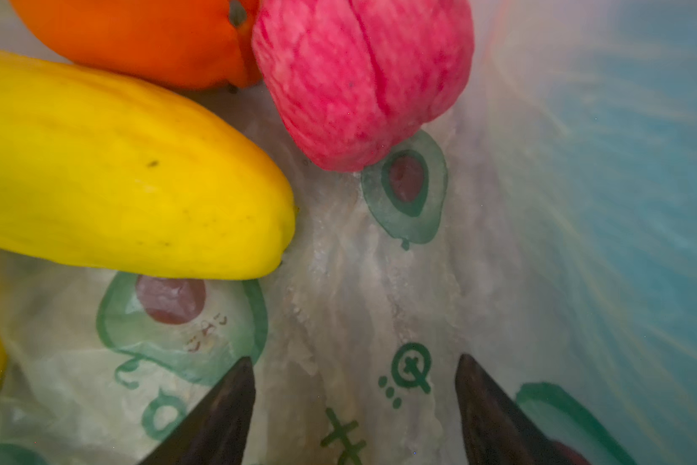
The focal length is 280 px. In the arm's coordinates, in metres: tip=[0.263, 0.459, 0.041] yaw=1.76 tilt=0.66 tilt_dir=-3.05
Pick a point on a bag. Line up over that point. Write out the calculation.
Bag: pixel (565, 257)
Spot straight below the gripper: (344, 351)
Offset right in the image ≈ 0.103 m
Offset up in the image ≈ 0.035 m
Image right, in the arm's axes = (cos(yaw), sin(yaw)) = (cos(1.76), sin(1.76)) = (-0.188, 0.982)
Image up, in the arm's axes = (-sin(yaw), cos(yaw)) = (-0.982, -0.188)
Move = offset right × image right + offset up × image up = 0.103 × (-0.188, 0.982) + 0.035 × (-0.982, -0.188) = (-0.054, 0.095) m
New position = tip + move = (0.263, 0.459) + (-0.054, 0.095) = (0.209, 0.554) m
Length of the move = √((-0.054)² + 0.095²) = 0.109 m
Already lined up (within 0.02 m)? 0.109 ≥ 0.02, so no
